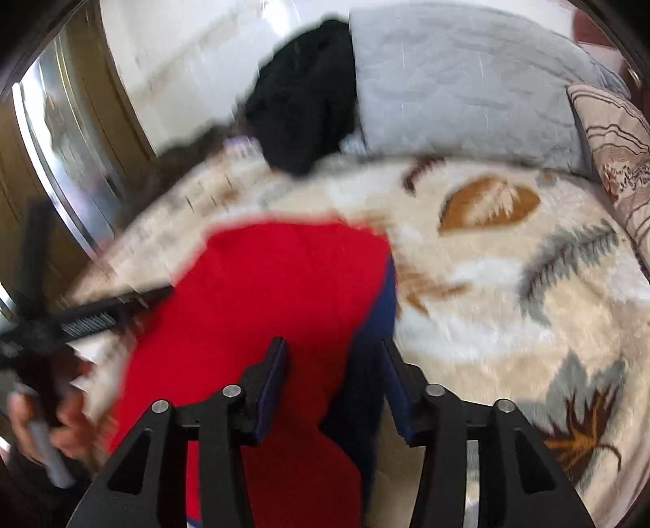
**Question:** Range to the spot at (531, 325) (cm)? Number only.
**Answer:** 13.7

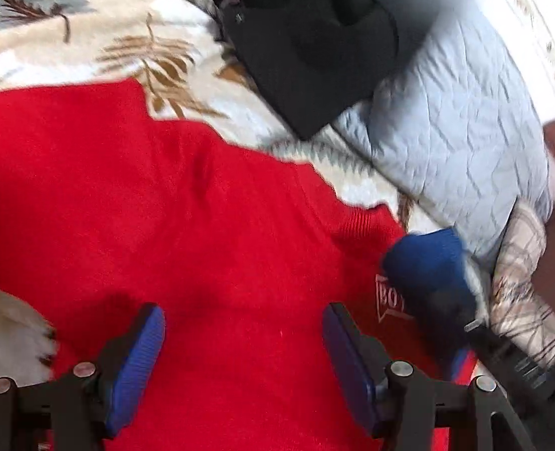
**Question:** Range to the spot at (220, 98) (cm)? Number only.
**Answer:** 30.3

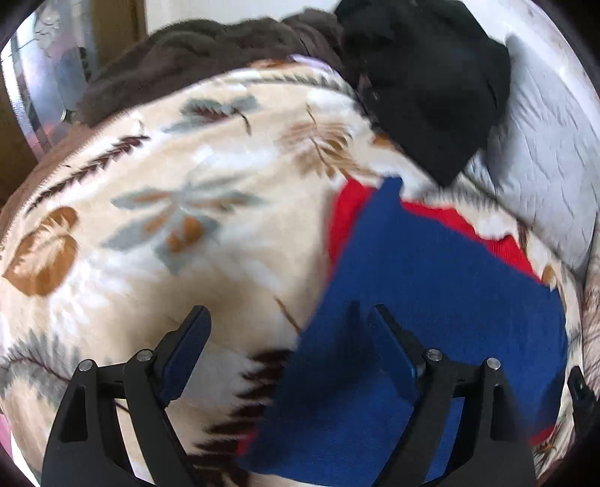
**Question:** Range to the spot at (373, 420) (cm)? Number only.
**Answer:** 10.3

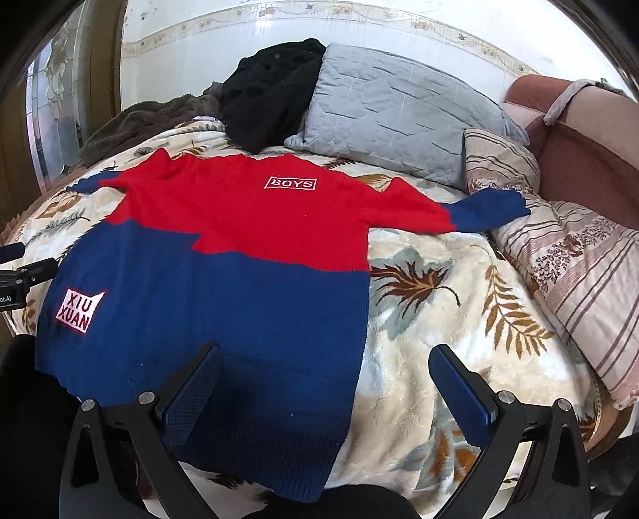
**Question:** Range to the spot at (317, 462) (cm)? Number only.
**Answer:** 13.3

